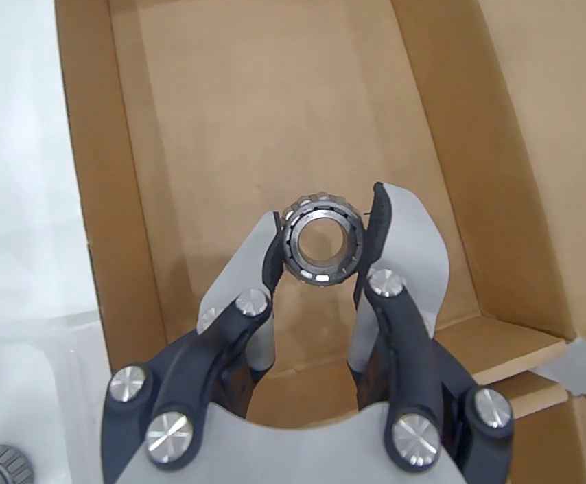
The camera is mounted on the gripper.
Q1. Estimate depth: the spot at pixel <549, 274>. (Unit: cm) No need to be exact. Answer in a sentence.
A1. In camera coordinates, the spot at pixel <549, 274> has a depth of 15 centimetres.

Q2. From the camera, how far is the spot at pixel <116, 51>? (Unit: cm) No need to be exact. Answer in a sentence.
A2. The estimated depth of the spot at pixel <116, 51> from the camera is 21 centimetres.

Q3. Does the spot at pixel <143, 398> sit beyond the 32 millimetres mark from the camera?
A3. Yep.

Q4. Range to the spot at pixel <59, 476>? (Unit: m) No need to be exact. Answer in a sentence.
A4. The spot at pixel <59, 476> appears at a camera distance of 0.21 metres.

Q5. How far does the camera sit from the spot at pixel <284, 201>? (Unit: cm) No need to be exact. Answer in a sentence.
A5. The spot at pixel <284, 201> sits 21 centimetres from the camera.

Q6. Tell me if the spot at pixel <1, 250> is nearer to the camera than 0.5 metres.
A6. Yep.

